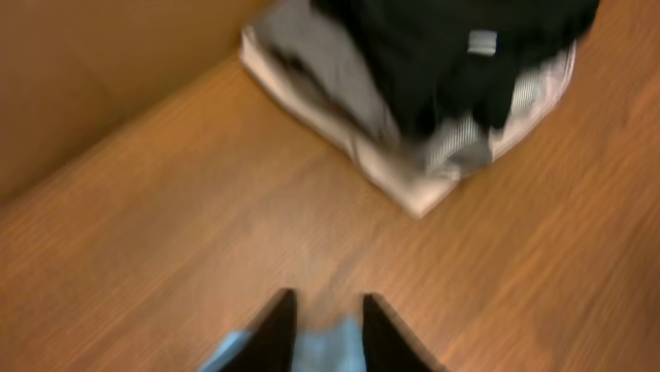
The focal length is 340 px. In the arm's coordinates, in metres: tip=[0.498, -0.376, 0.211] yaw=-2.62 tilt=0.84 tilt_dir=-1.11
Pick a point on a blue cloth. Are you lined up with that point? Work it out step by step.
Blue cloth: at (328, 351)
Going straight down, the gripper lands at: (311, 316)
Offset right in the image ≈ 0.015 m
Offset up in the image ≈ -0.027 m
Image right, in the arm's axes = (cos(yaw), sin(yaw)) = (cos(-2.62), sin(-2.62)) = (-0.867, -0.498)
Image up, in the arm's axes = (-sin(yaw), cos(yaw)) = (0.498, -0.867)
Move = offset right * image right + offset up * image up = 0.015 * (-0.867, -0.498) + (-0.027) * (0.498, -0.867) = (-0.026, 0.016) m
New position = tip + move = (0.498, -0.376) + (-0.026, 0.016) = (0.472, -0.360) m
Length of the move = sqrt((-0.026)^2 + 0.016^2) = 0.031 m
Lined up (within 0.02 m)? 0.031 >= 0.02, so no
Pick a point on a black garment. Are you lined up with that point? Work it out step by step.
Black garment: at (438, 82)
Going straight down, the gripper lands at: (311, 316)
Offset right in the image ≈ 0.084 m
Offset up in the image ≈ 0.156 m
Image right, in the arm's axes = (cos(yaw), sin(yaw)) = (cos(-2.62), sin(-2.62)) = (-0.867, -0.498)
Image up, in the arm's axes = (-sin(yaw), cos(yaw)) = (0.498, -0.867)
Move = offset right * image right + offset up * image up = 0.084 * (-0.867, -0.498) + 0.156 * (0.498, -0.867) = (0.005, -0.177) m
New position = tip + move = (0.498, -0.376) + (0.005, -0.177) = (0.503, -0.553) m
Length of the move = sqrt(0.005^2 + (-0.177)^2) = 0.177 m
Lined up (within 0.02 m)? 0.177 >= 0.02, so no
